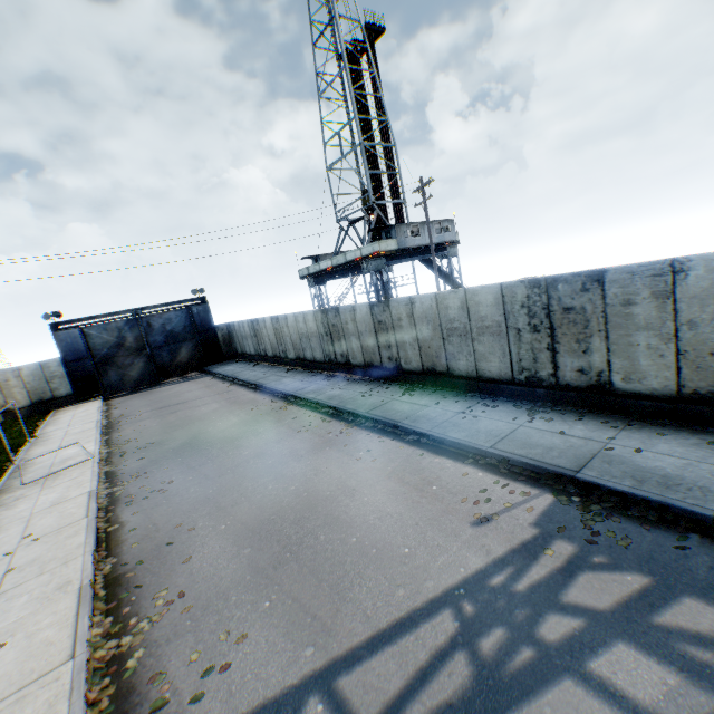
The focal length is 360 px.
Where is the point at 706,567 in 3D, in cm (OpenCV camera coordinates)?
(446, 268, 455)

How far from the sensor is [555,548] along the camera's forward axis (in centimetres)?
532

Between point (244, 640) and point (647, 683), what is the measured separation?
466 centimetres

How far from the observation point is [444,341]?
480 inches

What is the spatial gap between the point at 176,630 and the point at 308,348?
16019 mm

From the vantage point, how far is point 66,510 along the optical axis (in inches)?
374

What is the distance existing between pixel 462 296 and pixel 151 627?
411 inches

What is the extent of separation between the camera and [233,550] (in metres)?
6.80

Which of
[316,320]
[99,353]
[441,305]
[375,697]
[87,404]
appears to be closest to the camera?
[375,697]

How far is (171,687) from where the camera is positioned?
14.6ft

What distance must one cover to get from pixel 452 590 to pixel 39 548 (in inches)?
352

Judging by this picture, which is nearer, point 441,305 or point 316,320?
point 441,305

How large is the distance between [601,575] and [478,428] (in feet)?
15.0

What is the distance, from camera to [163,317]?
98.8ft

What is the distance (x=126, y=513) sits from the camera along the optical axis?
29.7ft

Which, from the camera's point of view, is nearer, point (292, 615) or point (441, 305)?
point (292, 615)

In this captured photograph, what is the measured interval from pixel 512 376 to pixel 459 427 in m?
2.46

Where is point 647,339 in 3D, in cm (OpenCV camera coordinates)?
(618, -37, 759)

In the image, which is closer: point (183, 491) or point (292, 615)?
point (292, 615)

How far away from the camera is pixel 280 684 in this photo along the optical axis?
4234 millimetres

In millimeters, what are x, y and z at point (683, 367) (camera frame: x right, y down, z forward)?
(6623, 215, 7246)

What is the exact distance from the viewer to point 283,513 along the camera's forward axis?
7.64 meters

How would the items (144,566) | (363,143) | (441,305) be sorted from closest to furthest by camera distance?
(144,566), (441,305), (363,143)
